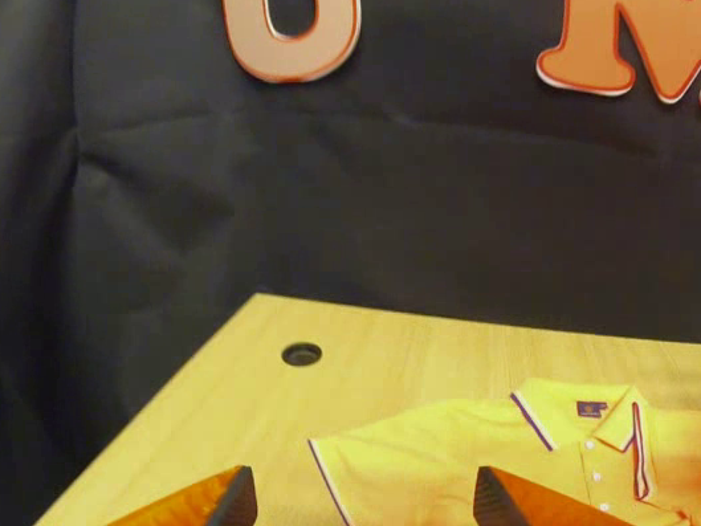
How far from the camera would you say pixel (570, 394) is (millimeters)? 444 mm.
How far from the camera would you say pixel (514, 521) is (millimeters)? 94 mm.
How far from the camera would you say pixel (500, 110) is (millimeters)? 445 mm.
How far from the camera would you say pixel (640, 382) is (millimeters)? 456 mm.
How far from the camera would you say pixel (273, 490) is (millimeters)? 321 mm.
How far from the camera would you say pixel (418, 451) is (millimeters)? 370 mm.
